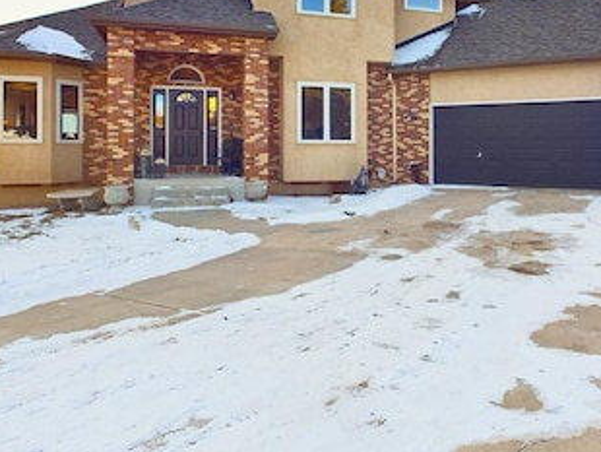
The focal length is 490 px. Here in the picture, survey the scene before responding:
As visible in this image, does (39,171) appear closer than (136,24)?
No

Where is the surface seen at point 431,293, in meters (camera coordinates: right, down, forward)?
(1.33, 0.64, 4.97)

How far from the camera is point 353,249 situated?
23.1 feet

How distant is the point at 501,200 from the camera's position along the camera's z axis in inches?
433

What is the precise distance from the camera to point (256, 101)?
465 inches

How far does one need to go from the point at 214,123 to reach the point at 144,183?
330 cm

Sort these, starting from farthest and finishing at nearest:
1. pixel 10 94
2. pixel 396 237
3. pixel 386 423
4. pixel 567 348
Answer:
1. pixel 10 94
2. pixel 396 237
3. pixel 567 348
4. pixel 386 423

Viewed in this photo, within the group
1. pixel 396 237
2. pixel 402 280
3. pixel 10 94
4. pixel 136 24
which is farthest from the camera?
pixel 10 94

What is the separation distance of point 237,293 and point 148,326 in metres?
1.03

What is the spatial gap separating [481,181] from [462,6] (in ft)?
22.8

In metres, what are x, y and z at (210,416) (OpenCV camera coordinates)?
(-0.47, 1.03, 3.07)

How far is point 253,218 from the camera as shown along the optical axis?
9824 millimetres

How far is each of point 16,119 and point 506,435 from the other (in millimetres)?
13570

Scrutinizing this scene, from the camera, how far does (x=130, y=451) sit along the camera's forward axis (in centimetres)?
282

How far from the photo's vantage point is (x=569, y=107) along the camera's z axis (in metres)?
12.2

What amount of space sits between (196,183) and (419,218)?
5.13 m

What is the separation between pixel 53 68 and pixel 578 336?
1316cm

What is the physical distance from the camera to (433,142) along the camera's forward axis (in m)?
14.2

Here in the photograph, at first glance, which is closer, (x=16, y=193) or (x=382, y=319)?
(x=382, y=319)

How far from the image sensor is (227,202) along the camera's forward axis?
11.6 meters

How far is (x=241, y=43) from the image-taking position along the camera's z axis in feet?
37.9

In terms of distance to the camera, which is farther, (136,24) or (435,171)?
(435,171)

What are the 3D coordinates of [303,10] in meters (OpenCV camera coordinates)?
(0.11, -5.78, 12.46)
